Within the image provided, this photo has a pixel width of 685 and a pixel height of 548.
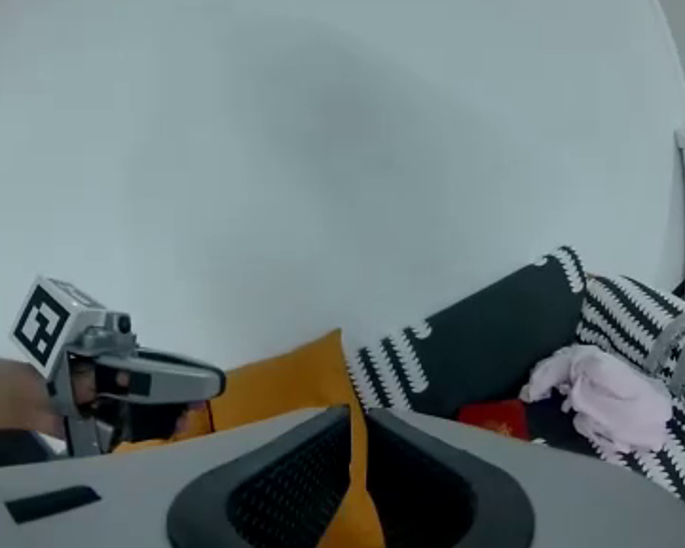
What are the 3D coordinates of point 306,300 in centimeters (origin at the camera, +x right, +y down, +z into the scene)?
(-9.1, 6.7, 71.7)

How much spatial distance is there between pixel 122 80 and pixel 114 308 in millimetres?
601

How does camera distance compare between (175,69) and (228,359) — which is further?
(228,359)

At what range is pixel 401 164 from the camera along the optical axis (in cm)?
64.4

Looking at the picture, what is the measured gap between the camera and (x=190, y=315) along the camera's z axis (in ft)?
2.326

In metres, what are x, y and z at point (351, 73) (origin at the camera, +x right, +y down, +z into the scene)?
(0.017, -0.465, 0.581)

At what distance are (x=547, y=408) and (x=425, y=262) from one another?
0.496m

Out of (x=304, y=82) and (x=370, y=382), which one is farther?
(x=370, y=382)

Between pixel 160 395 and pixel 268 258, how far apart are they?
49.1 centimetres

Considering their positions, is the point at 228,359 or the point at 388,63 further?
the point at 228,359

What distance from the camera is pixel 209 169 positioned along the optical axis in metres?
0.621

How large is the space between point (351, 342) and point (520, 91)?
0.818 m

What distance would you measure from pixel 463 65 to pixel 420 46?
0.395 ft

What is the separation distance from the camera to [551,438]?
51.3 centimetres

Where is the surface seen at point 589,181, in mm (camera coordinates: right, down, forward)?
(746, -283, 675)

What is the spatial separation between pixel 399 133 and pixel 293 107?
9.99 inches

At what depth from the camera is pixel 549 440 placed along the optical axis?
0.512 metres

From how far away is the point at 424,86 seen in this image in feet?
1.955

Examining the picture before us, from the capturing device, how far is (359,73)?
0.582 m

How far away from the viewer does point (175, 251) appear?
666 mm

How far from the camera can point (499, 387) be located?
27.28 inches
